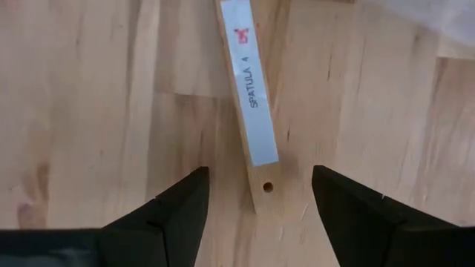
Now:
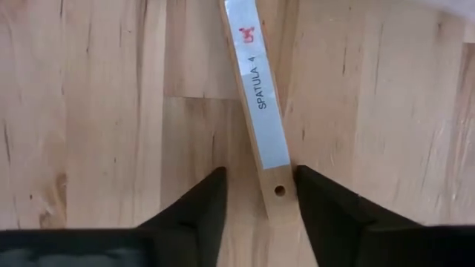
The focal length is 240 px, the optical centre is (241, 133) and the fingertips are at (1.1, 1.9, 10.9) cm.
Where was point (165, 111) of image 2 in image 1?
[154, 106]
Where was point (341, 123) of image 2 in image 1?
[323, 126]
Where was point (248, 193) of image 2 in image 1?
[235, 190]
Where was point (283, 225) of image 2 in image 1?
[270, 220]
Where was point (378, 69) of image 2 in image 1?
[360, 77]
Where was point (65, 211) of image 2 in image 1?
[46, 202]
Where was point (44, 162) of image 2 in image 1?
[27, 155]
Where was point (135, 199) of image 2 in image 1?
[120, 194]
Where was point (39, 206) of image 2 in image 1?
[19, 198]
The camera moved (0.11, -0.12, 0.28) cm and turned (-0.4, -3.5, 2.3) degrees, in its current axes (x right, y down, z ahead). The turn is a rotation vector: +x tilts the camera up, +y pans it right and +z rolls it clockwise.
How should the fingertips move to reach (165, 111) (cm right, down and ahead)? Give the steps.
Match in image 1: (154, 106)
Lens distortion: small
Corrected for the turn = (154, 106) rotated by (0.4, 3.5, -2.3) degrees = (169, 108)
Parallax in x = 169 - 165 = 4 px, too small to triangulate
Depth ≈ 9.9 cm
Right of the camera = (x - centre x) * depth / focal length = (165 - 241) * 9.9 / 240 = -3.1 cm
Down from the camera = (y - centre y) * depth / focal length = (111 - 133) * 9.9 / 240 = -0.9 cm
Offset = (right, down, depth) - fingertips = (-3.1, -0.9, 9.9) - (1.1, 1.9, 10.9) = (-4.2, -2.8, -1.0) cm
Is that point where the fingertips would close? no
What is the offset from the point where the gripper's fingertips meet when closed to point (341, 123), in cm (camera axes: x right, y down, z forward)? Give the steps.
Match in image 1: (323, 126)
Lens distortion: small
Corrected for the turn = (323, 126) rotated by (0.4, 3.5, -2.3) degrees = (339, 120)
Parallax in y = 120 - 123 = -3 px, too small to triangulate
Depth ≈ 10.0 cm
Right of the camera = (x - centre x) * depth / focal length = (341 - 241) * 10.0 / 240 = 4.2 cm
Down from the camera = (y - centre y) * depth / focal length = (123 - 133) * 10.0 / 240 = -0.4 cm
Offset = (right, down, depth) - fingertips = (4.2, -0.4, 10.0) - (1.1, 1.9, 10.9) = (3.1, -2.3, -0.9) cm
Is that point where the fingertips would close? no
